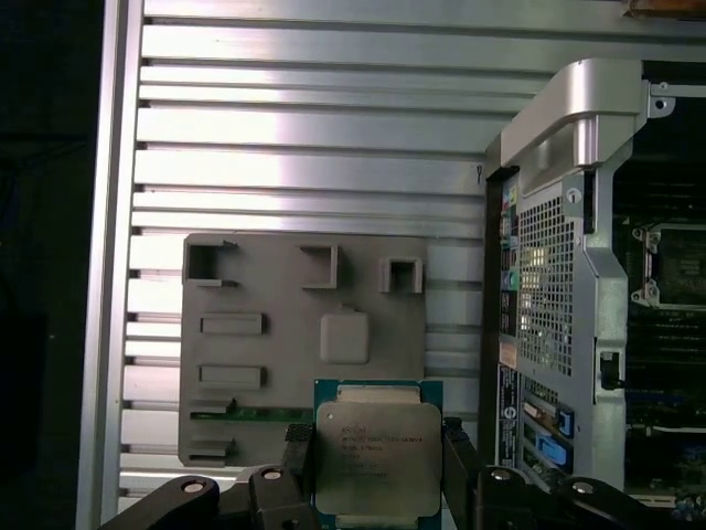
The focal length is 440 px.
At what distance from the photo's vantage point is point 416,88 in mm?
409

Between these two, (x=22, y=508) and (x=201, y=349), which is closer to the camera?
(x=201, y=349)

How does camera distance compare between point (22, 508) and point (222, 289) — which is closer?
point (222, 289)

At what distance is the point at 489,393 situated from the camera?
0.382 metres

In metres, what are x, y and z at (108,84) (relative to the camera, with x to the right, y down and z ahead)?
(-0.227, -0.174, 0.407)

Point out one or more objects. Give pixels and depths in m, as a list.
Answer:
- cpu [380, 437]: 0.148 m
- slatted tabletop [308, 133]: 0.408 m
- grey fixture plate [277, 363]: 0.393 m

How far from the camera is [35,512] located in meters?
1.215

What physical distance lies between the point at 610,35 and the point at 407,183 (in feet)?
0.788

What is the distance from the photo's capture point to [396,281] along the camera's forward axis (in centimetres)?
38.7

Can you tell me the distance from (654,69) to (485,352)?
23.9cm

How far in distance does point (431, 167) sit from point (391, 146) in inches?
1.68

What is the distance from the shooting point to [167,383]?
39.9 centimetres

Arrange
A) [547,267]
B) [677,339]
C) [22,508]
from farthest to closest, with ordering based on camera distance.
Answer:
[22,508], [677,339], [547,267]

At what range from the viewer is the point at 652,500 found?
0.370 m

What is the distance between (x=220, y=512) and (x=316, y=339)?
29.1 cm

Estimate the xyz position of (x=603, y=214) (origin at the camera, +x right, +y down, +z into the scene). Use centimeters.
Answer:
(14.4, -3.1, 24.7)

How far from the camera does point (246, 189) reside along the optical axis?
406 millimetres

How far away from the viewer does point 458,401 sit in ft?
1.307
